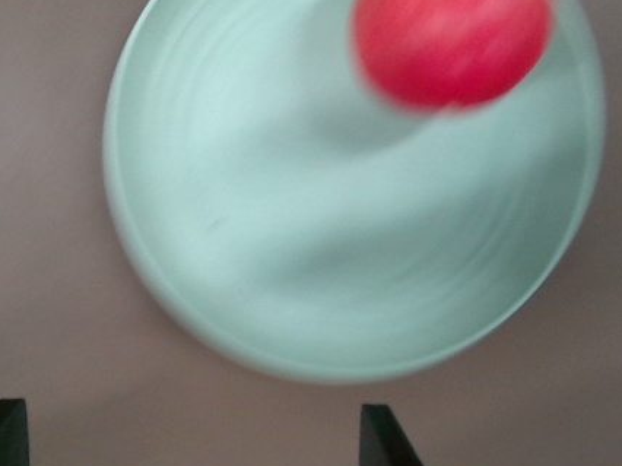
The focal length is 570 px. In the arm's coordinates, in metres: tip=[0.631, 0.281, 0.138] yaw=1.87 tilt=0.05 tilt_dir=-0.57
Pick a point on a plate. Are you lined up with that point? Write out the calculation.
Plate: pixel (335, 235)
Going straight down, the gripper lands at: (221, 288)
Offset right in the image ≈ 0.059 m
Offset up in the image ≈ 0.026 m
Image right, in the arm's axes = (cos(yaw), sin(yaw)) = (cos(1.87), sin(1.87)) = (-0.295, 0.956)
Image up, in the arm's axes = (-sin(yaw), cos(yaw)) = (-0.956, -0.295)
Move = offset right × image right + offset up × image up = 0.059 × (-0.295, 0.956) + 0.026 × (-0.956, -0.295) = (-0.042, 0.049) m
Target = tip + move = (0.631, 0.281) + (-0.042, 0.049) = (0.589, 0.330) m
Length of the move = √((-0.042)² + 0.049²) = 0.065 m
Lined up (within 0.02 m)? 0.065 ≥ 0.02, so no
